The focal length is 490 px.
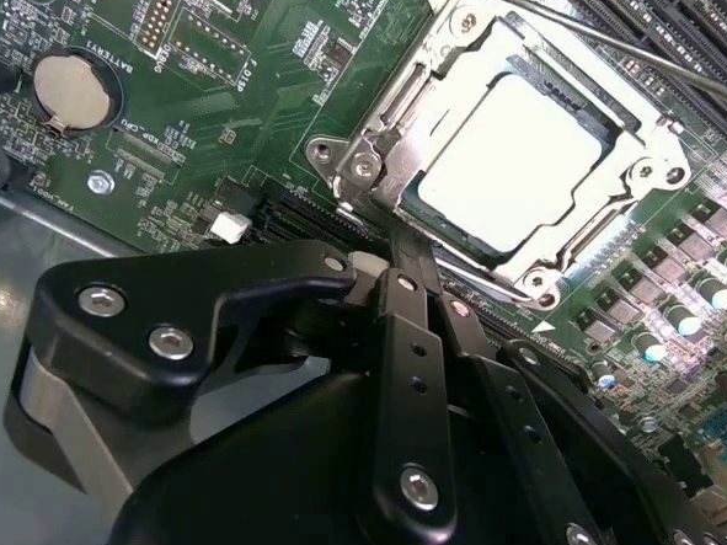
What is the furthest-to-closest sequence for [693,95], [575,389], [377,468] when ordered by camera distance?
1. [693,95]
2. [575,389]
3. [377,468]

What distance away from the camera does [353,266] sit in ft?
0.42

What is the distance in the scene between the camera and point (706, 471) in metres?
0.20

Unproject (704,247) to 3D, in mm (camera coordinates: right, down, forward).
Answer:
(112, -8, 158)

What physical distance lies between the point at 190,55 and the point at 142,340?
9.8cm

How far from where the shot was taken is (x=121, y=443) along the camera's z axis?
2.56 inches

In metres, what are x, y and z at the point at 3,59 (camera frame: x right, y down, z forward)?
(-0.101, -0.060, 0.136)

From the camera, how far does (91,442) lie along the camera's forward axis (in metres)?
0.07

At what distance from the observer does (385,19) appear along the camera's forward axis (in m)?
0.13

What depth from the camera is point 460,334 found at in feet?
0.37

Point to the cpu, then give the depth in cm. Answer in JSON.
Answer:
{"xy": [516, 161], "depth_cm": 14.2}

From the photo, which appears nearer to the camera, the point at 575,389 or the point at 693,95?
the point at 575,389

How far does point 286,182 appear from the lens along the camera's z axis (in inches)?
6.05

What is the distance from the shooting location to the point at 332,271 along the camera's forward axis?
4.31 inches

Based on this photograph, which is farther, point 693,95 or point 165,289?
point 693,95

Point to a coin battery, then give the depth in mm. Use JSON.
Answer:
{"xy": [74, 86], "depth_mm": 133}

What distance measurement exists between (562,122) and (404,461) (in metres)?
0.11

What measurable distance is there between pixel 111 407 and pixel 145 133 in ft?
0.34
